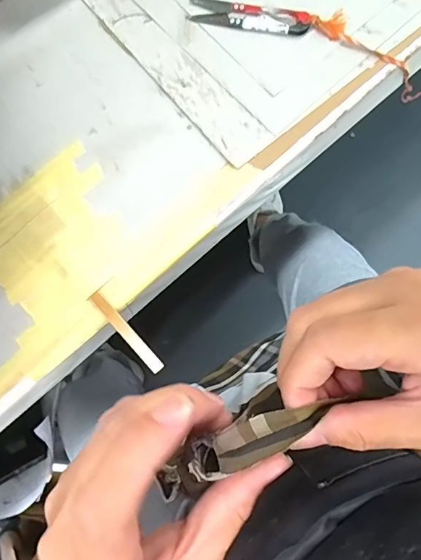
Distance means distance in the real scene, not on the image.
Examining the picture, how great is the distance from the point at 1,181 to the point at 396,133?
1.159 metres

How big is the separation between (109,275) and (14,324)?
83 millimetres

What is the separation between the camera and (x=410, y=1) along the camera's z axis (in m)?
0.396

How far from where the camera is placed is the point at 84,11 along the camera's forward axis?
1.343 ft

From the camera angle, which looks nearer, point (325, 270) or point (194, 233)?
point (194, 233)

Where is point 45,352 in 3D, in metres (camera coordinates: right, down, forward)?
(-0.128, 0.056, 0.354)

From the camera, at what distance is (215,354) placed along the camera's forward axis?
1094 mm

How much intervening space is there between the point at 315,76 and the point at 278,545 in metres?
0.390

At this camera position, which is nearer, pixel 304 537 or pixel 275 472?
pixel 275 472

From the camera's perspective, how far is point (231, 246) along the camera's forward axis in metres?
1.080

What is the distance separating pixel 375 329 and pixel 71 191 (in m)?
0.286

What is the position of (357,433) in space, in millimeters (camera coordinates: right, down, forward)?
(59, 61, 183)

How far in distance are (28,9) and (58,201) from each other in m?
0.187

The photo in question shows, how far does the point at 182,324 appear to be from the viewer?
1.088m

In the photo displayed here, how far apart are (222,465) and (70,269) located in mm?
241

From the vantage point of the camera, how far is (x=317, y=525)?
35.9 cm

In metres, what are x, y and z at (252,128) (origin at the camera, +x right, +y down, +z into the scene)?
(0.035, -0.127, 0.384)

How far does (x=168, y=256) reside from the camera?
37.2 centimetres

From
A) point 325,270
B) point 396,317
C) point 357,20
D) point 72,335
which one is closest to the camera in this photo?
point 396,317

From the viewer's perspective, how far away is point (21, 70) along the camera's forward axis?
0.402 meters

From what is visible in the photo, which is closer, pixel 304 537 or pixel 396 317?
pixel 396 317

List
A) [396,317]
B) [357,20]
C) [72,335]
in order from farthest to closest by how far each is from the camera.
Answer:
[357,20] → [72,335] → [396,317]

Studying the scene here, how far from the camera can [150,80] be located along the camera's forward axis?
1.297ft
